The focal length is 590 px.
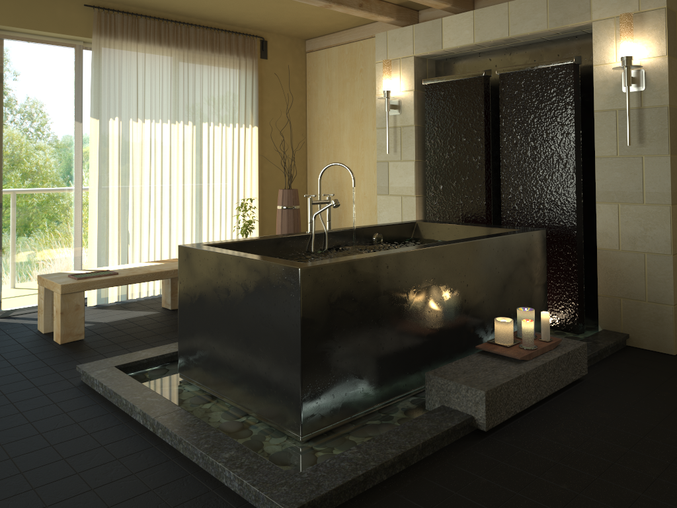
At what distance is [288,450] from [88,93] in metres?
3.87

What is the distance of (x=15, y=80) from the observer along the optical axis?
4.64m

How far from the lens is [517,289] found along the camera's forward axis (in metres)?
3.70

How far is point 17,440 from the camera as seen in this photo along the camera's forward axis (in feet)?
8.60

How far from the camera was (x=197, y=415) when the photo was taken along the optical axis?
2.86 metres

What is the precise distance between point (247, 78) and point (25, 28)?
79.7 inches

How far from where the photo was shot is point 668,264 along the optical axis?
3.63m

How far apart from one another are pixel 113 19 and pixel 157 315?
2499mm

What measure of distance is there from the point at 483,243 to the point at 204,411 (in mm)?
1792

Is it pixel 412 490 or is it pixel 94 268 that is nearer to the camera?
pixel 412 490

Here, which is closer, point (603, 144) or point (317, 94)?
point (603, 144)

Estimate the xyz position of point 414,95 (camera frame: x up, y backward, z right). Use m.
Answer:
(1.26, -4.93, 0.64)

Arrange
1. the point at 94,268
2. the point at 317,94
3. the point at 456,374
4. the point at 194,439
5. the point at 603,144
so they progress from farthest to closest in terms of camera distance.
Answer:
the point at 317,94 > the point at 94,268 > the point at 603,144 > the point at 456,374 > the point at 194,439

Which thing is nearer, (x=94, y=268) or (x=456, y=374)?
(x=456, y=374)

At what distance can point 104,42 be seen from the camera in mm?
4881

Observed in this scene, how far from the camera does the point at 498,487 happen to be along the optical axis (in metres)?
2.24

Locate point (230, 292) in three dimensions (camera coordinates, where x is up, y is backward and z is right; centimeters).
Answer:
(-23, -288, -53)

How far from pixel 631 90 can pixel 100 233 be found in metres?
4.19

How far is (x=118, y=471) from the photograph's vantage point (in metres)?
2.36

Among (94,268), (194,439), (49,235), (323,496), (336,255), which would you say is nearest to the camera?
(323,496)

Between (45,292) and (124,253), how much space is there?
3.27 ft

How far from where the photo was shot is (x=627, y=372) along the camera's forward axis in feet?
11.1

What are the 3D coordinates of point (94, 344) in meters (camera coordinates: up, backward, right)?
(-0.68, -4.00, -1.66)
